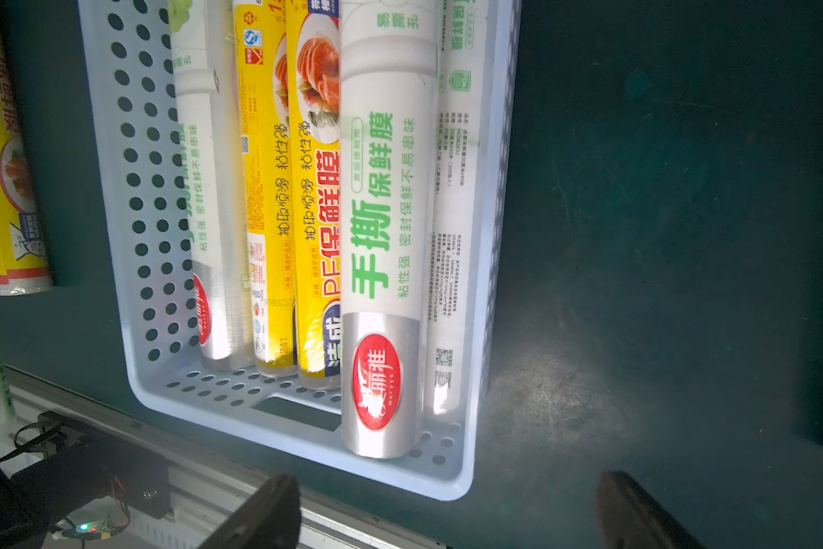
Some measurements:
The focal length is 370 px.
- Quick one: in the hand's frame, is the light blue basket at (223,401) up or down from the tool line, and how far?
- Shift 0.091 meters down.
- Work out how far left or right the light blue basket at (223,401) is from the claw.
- 0.156 meters left, approximately.
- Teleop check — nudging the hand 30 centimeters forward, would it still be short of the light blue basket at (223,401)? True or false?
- false
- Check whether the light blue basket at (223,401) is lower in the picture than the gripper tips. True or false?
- False.
